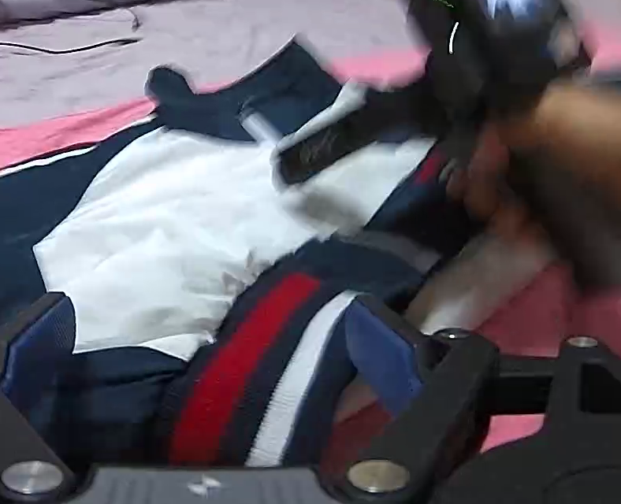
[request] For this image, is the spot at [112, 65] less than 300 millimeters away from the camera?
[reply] no
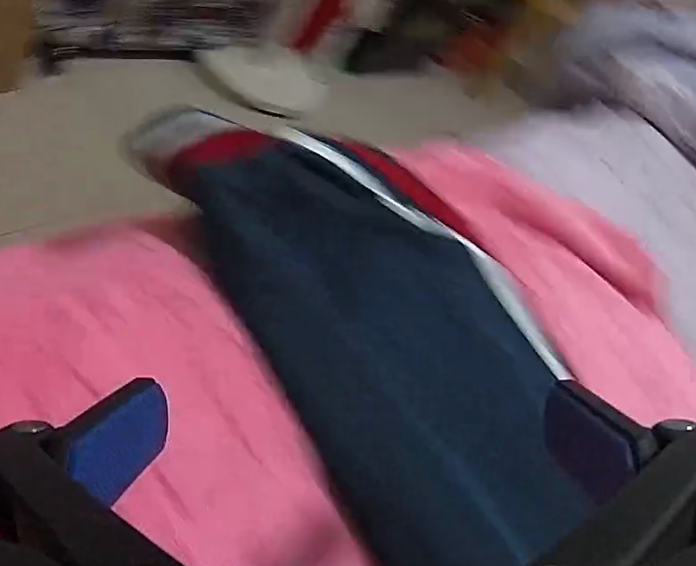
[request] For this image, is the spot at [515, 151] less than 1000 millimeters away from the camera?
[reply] yes
